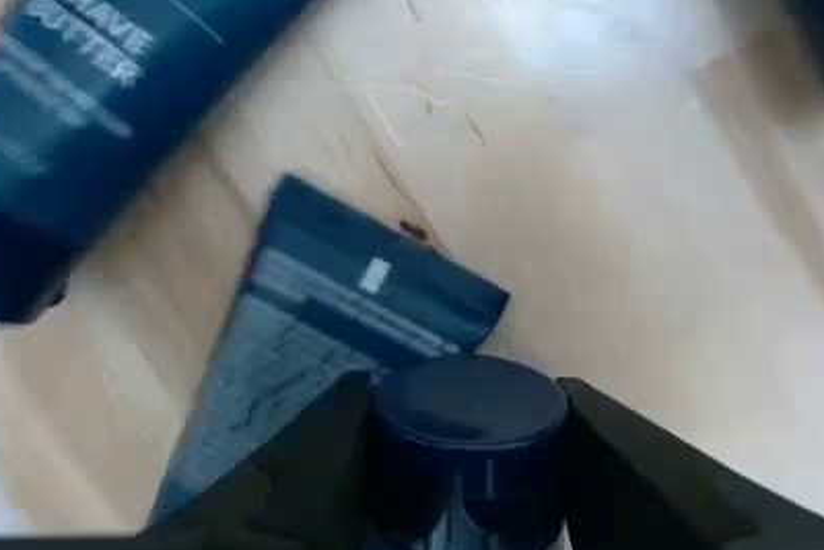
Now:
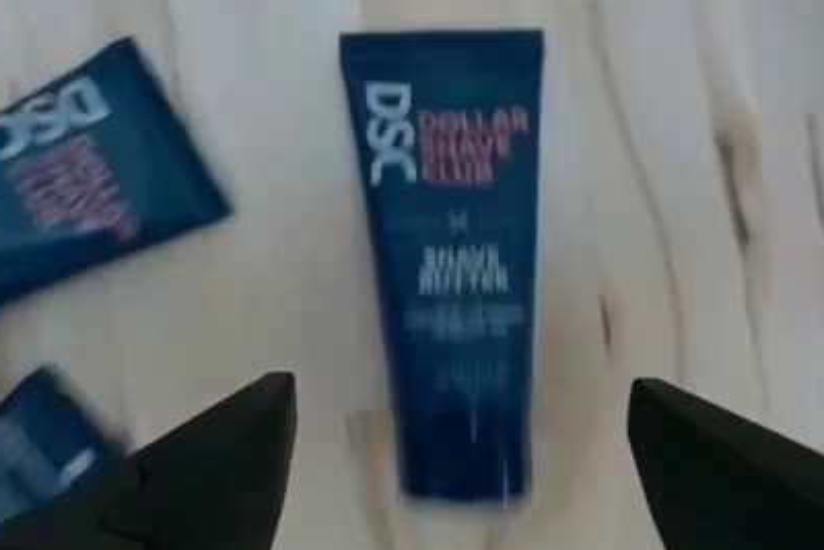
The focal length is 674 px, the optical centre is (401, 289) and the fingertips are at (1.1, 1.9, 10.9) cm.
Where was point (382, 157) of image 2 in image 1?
out of view
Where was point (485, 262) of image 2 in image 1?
out of view
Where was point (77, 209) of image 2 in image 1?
out of view
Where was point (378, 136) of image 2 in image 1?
out of view
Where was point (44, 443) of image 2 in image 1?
[322, 264]
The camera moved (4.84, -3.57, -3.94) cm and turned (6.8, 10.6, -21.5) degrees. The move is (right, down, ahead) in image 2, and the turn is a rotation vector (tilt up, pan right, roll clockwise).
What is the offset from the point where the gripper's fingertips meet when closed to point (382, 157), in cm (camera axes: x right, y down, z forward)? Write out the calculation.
Same point in image 1: out of view, so can't triangulate
Estimated depth ≈ 14.6 cm
Right of the camera = (x - centre x) · depth / focal length = (382 - 401) · 14.6 / 674 = -0.4 cm
Down from the camera = (y - centre y) · depth / focal length = (157 - 289) · 14.6 / 674 = -2.9 cm
From the fingertips = (right, down, depth) - fingertips = (-0.4, -2.9, 14.6) - (1.1, 1.9, 10.9) = (-1.5, -4.8, 3.7) cm
Between the fingers? no
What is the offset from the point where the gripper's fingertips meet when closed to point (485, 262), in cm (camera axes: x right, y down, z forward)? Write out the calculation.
Same point in image 1: out of view, so can't triangulate
Estimated depth ≈ 14.2 cm
Right of the camera = (x - centre x) · depth / focal length = (485 - 401) · 14.2 / 674 = 1.8 cm
Down from the camera = (y - centre y) · depth / focal length = (262 - 289) · 14.2 / 674 = -0.6 cm
From the fingertips = (right, down, depth) - fingertips = (1.8, -0.6, 14.2) - (1.1, 1.9, 10.9) = (0.7, -2.5, 3.3) cm
Between the fingers? no
